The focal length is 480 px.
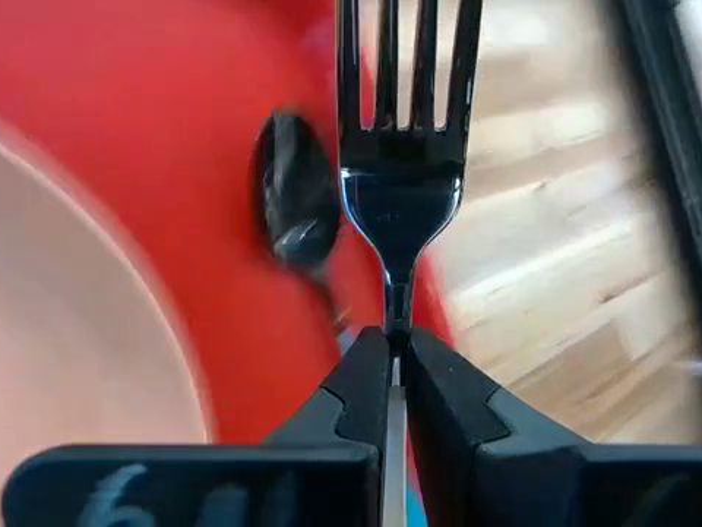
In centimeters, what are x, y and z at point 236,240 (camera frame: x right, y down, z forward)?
(-4.7, -0.9, 19.7)

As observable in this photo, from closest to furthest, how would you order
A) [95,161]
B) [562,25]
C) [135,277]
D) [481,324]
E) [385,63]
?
1. [385,63]
2. [135,277]
3. [95,161]
4. [481,324]
5. [562,25]

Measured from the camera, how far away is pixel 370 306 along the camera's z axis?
0.223m

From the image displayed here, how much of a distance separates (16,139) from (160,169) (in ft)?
0.154

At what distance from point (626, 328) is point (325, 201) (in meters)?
0.242

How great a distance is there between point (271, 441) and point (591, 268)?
300mm

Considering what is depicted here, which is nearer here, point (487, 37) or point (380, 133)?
point (380, 133)

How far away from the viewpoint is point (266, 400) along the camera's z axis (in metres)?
0.195

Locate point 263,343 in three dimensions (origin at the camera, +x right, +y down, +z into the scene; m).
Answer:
(-0.036, 0.033, 0.197)

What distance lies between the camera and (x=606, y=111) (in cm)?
33.5

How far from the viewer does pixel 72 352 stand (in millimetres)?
153

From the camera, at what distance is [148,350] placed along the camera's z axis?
0.492 feet

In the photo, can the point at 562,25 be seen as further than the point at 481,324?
Yes

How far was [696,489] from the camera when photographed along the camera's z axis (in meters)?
0.036

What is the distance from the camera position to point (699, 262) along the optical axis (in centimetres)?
35.2

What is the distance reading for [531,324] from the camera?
275 mm

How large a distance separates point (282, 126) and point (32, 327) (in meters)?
0.109
